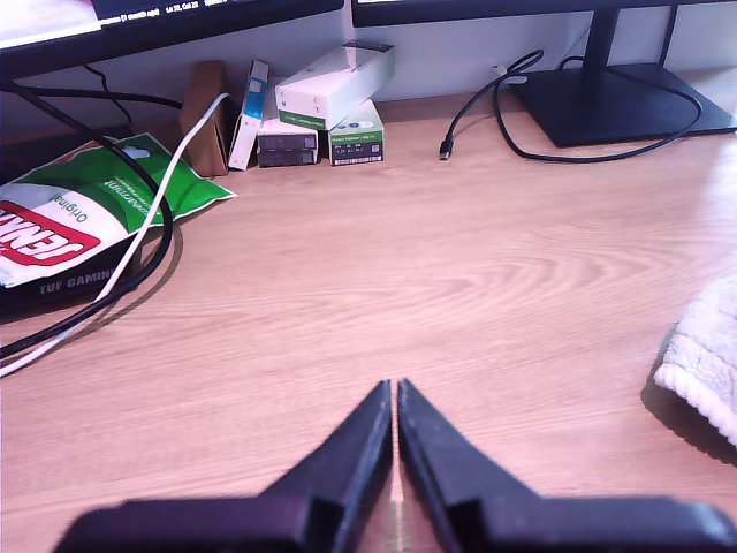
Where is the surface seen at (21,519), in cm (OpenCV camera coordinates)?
(-15.6, 10.3, 22.7)

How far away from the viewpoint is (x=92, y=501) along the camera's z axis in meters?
0.23

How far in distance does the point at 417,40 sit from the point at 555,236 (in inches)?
12.11

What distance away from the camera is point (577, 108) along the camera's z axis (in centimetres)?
46.6

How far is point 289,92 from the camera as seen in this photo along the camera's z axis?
43.7cm

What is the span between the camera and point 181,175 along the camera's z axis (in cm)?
41.6

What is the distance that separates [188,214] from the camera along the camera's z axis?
15.50 inches

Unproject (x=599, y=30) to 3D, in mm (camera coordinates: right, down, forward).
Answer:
(232, -262, 545)

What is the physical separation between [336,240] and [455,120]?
184 mm

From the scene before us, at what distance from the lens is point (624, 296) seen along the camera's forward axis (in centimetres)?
29.7

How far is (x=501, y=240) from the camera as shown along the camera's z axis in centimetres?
34.3

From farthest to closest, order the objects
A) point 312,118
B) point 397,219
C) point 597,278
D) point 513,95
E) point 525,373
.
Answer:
point 513,95, point 312,118, point 397,219, point 597,278, point 525,373

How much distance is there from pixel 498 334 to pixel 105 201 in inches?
11.07

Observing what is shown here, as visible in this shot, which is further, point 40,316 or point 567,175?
point 567,175

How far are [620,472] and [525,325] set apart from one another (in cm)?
8.9

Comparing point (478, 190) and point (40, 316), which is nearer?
point (40, 316)

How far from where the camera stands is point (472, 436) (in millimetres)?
240

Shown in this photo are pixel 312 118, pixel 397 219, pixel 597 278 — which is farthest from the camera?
pixel 312 118

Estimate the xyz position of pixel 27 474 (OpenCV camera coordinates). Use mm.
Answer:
(-162, 89, 241)

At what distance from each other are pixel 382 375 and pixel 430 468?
182 millimetres

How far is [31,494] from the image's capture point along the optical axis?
0.24 m

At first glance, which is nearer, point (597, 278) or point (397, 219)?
point (597, 278)

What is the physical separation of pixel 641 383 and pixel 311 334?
0.17 metres
